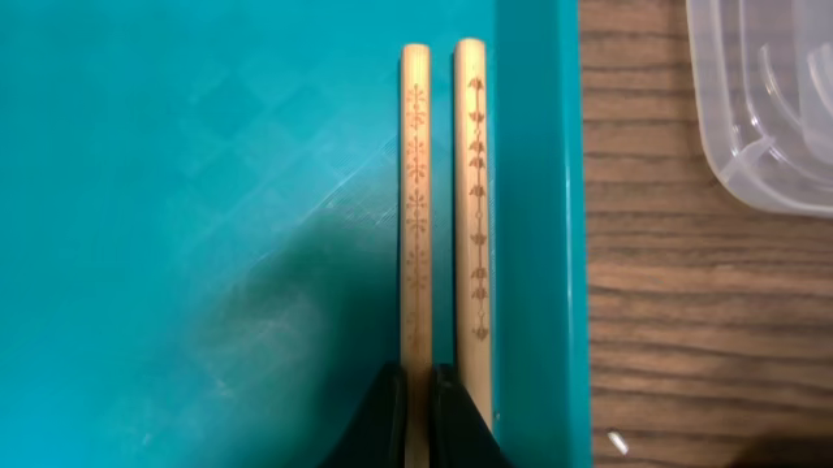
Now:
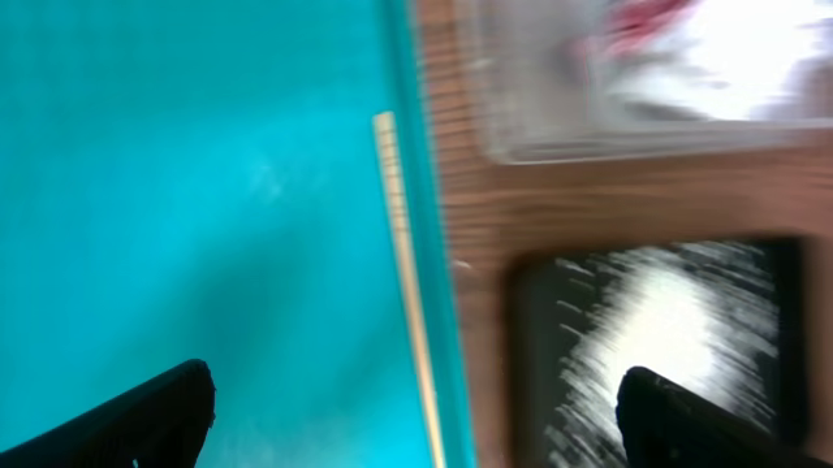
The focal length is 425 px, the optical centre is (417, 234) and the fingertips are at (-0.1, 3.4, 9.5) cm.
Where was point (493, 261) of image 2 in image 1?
[699, 448]
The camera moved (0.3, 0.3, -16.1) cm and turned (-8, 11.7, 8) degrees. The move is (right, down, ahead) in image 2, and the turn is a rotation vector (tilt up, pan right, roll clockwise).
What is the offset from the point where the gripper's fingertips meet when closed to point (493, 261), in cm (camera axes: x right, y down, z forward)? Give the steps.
In image 1: (699, 448)
Lens distortion: small
Without the rotation = (699, 448) rotated by (8, -11.7, -8) degrees = (596, 332)
Parallax in x = 596 - 493 = 103 px
Pixels from centre = 596 - 417 = 179 px
Depth = (focal length * move right - pixels from centre * move ahead) / parallax = (425 * 0.3 - 179 * (-16.1)) / 103 = (127.5 - (-2881.9)) / 103 = 3009.4 / 103 = 29.2 cm
Right of the camera = (x - centre x) * depth / focal length = (493 - 417) * 29.2 / 425 = 5.2 cm
Down from the camera = (y - centre y) * depth / focal length = (261 - 234) * 29.2 / 425 = 1.9 cm
From the fingertips = (right, down, depth) - fingertips = (5.2, 1.9, 29.2) - (-0.1, 3.4, 9.5) = (5.3, -1.5, 19.7) cm
If I closed now, would that point be between the fingertips? no
